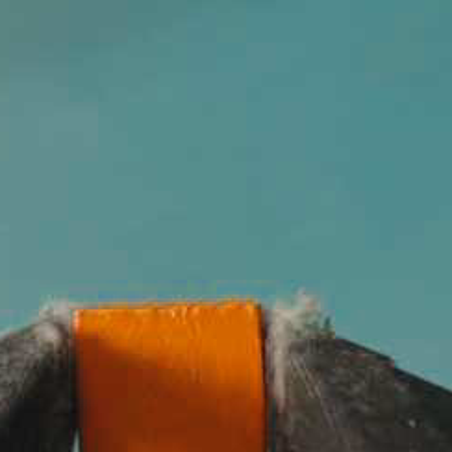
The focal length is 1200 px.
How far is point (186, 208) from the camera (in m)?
0.361
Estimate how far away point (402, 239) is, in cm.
36.2
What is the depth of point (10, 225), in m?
0.359
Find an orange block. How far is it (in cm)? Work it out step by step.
Location: (171, 401)
Edge pixels: (79, 404), (268, 398)
Size in pixels = sqrt((268 - 79)^2 + (404 - 398)^2) = 189 px
True size ≈ 2.2 cm
Distance from the camera = focal length * true size / size in pixels = 1200 * 2.2 / 189 = 14.0 cm
